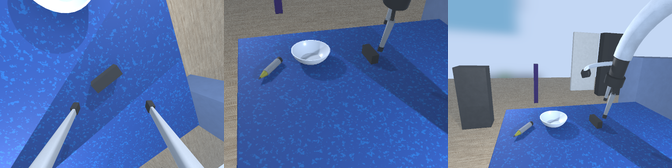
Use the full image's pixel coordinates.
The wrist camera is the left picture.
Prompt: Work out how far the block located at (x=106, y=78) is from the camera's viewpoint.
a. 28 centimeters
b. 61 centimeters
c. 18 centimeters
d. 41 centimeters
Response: c

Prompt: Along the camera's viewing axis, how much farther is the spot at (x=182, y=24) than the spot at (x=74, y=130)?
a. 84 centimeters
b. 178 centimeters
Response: a

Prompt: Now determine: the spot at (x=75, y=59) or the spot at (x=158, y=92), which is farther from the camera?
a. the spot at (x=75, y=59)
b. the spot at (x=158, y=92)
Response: b

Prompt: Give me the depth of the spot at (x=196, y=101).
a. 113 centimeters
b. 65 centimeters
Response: a

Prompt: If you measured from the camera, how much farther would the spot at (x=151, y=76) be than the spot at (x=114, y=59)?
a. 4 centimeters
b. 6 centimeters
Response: a

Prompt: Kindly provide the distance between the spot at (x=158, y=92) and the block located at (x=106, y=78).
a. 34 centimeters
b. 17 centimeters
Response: b

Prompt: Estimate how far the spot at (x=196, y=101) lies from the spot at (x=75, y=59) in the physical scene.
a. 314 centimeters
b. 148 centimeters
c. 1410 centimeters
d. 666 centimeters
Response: b

